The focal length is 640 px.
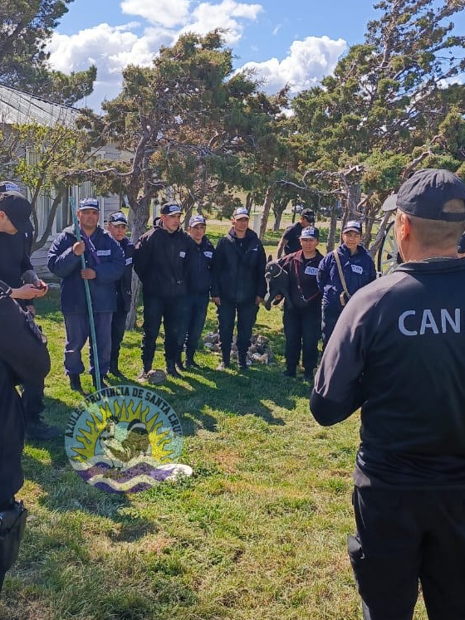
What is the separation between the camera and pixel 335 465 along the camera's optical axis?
216 inches

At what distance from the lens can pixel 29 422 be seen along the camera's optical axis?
214 inches

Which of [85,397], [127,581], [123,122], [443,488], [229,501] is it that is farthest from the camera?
[123,122]

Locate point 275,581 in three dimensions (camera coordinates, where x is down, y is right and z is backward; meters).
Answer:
(1.57, 0.25, -3.69)

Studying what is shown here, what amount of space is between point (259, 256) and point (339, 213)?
953 centimetres

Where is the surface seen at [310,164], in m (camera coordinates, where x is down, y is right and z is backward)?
(-2.53, 1.36, -11.38)

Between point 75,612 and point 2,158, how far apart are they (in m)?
11.7

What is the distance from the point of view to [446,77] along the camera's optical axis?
14177mm

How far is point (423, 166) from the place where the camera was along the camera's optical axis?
32.9 feet

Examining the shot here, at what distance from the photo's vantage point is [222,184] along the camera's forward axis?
11.2 meters

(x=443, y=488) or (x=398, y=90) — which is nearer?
(x=443, y=488)

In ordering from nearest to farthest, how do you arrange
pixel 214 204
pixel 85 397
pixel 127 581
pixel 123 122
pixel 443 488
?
pixel 443 488, pixel 127 581, pixel 85 397, pixel 123 122, pixel 214 204

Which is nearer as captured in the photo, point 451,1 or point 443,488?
point 443,488

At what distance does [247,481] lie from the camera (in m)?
5.03

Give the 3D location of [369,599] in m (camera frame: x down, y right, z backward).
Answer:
(1.07, 0.50, -2.36)

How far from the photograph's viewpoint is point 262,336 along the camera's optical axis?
1026 centimetres

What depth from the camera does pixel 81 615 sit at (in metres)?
3.18

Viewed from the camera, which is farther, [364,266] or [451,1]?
[451,1]

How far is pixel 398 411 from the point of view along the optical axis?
2.22 metres

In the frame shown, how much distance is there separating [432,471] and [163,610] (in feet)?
6.02

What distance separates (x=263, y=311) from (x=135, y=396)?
636 centimetres

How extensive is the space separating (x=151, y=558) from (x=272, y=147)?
796 centimetres

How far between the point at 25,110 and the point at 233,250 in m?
11.3
